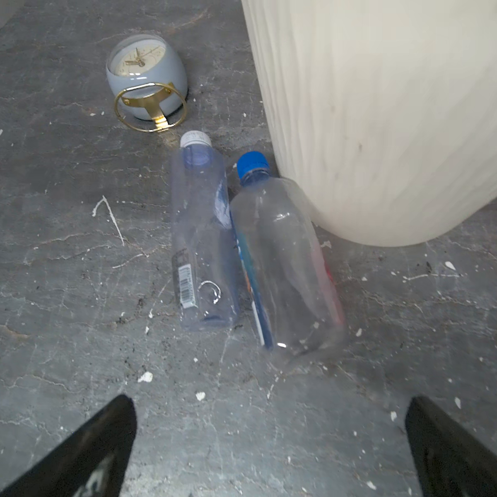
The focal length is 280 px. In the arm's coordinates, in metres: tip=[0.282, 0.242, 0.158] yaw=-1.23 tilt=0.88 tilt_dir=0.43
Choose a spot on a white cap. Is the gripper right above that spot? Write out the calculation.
White cap: at (194, 137)
Going straight down, the gripper lands at: (288, 388)
Error right in the picture ≈ -0.084 m
Error up in the picture ≈ 0.214 m
Picture right, in the arm's axes = (cos(yaw), sin(yaw)) = (cos(-1.23), sin(-1.23)) = (0.334, -0.942)
Picture up, in the arm's axes = (-sin(yaw), cos(yaw)) = (0.942, 0.334)
Move = error right · picture right + error up · picture up = -0.084 · (0.334, -0.942) + 0.214 · (0.942, 0.334) = (0.174, 0.151) m
Goal = tip + move = (0.282, 0.242) + (0.174, 0.151) = (0.456, 0.393) m
Length of the move = √(0.174² + 0.151²) = 0.230 m
Lined up (within 0.02 m)? 0.230 ≥ 0.02, so no
